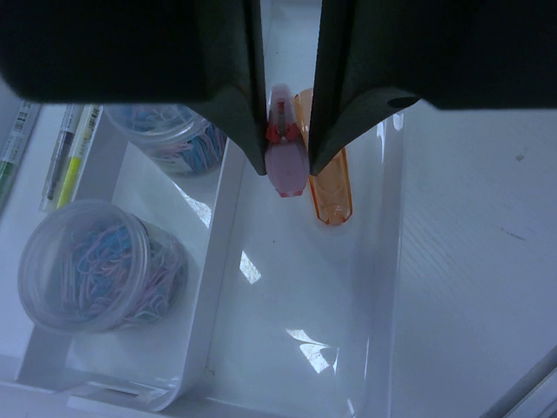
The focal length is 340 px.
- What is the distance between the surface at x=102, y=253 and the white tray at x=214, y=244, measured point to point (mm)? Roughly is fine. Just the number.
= 53
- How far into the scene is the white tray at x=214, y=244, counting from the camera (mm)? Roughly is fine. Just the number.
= 178
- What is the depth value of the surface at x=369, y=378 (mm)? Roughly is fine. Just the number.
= 173
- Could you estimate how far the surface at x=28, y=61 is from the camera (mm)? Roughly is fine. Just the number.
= 32
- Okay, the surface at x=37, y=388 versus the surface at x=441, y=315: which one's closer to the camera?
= surface at x=37, y=388
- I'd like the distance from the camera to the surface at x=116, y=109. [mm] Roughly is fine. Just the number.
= 171
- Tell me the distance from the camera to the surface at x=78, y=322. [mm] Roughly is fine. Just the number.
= 150
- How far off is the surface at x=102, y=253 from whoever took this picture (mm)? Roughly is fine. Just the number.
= 159
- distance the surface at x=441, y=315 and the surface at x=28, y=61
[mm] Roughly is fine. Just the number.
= 201
